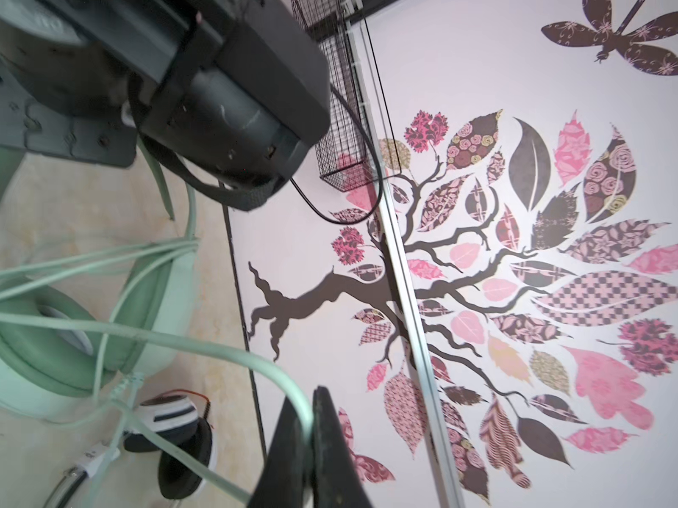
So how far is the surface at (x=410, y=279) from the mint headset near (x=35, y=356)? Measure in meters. 0.594
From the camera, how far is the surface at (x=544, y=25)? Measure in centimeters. 55.9
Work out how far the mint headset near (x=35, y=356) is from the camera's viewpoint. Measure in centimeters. 16.7
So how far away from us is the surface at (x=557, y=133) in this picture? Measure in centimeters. 56.2
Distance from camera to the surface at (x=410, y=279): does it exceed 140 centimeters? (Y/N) N.
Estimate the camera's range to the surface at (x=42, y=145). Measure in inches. 5.4
